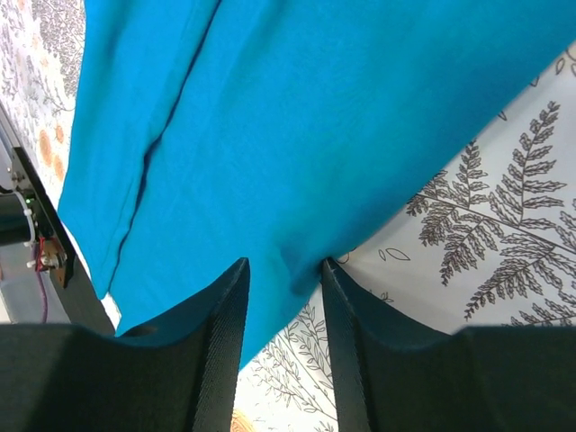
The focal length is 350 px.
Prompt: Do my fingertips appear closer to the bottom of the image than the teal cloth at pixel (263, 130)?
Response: Yes.

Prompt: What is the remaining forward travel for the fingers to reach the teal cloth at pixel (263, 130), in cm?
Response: Roughly 4.8 cm.

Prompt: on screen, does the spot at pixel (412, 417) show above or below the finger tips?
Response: Below.

